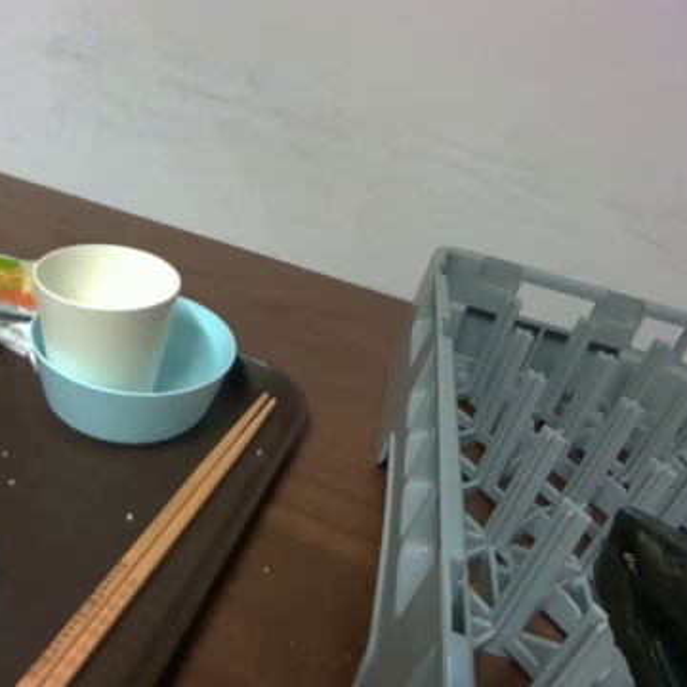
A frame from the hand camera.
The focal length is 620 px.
Planning a pinch grasp on the white cup located at (105, 285): how wide is it? Answer in a sentence. Answer: The physical width of the white cup located at (105, 285) comes out to 0.067 m.
how far away is the light-blue bowl from the camera in this shot
Answer in a sentence. Answer: The depth of the light-blue bowl is 0.329 m.
How far is the light-blue bowl located at (119, 416) away from the white cup located at (105, 285)? Answer in a sentence. Answer: The white cup located at (105, 285) lies at a distance from the light-blue bowl located at (119, 416) of about 0.075 m.
distance from camera to the white cup located at (105, 285)? Answer in a sentence. Answer: The camera is separated from the white cup located at (105, 285) by 0.349 m.
